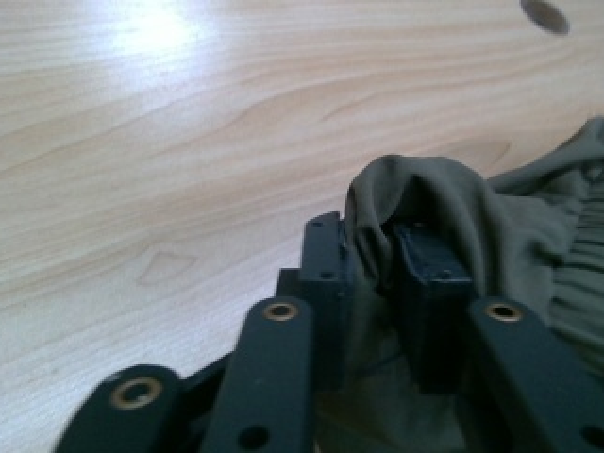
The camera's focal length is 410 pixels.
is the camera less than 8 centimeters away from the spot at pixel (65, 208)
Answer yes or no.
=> No
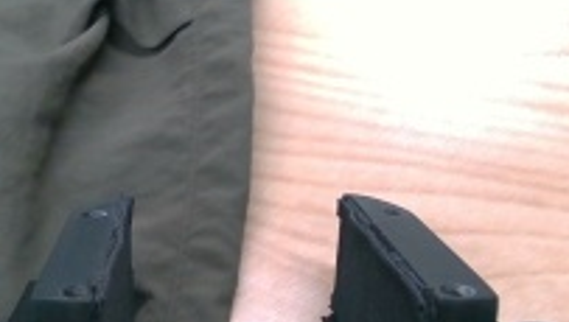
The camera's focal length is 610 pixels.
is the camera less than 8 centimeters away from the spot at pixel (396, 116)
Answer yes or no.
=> No
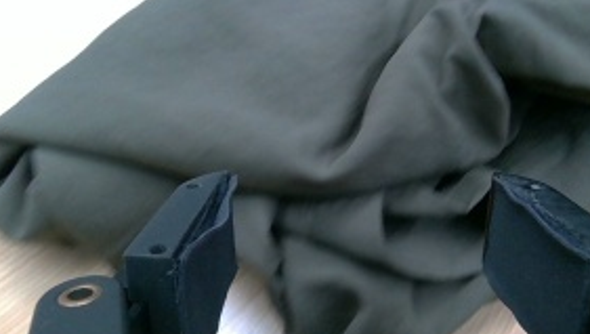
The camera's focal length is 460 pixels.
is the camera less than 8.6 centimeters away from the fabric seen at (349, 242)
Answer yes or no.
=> No
